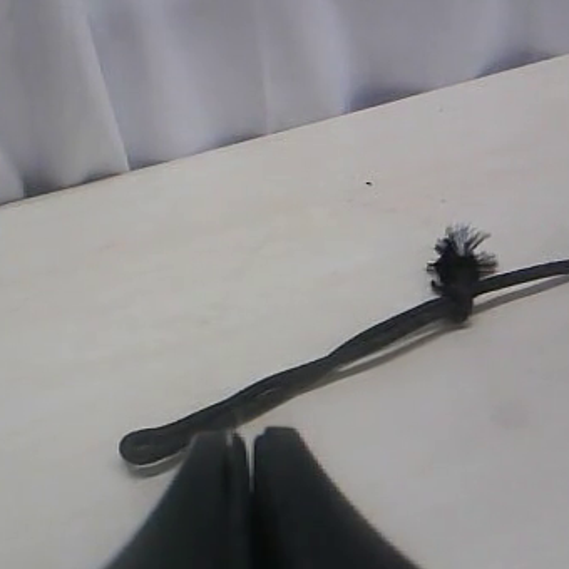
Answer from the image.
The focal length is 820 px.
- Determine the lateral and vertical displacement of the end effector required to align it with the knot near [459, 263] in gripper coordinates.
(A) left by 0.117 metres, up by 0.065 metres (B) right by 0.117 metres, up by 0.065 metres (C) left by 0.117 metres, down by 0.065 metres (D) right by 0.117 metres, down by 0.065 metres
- D
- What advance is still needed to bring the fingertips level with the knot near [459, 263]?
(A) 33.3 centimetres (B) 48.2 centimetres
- A
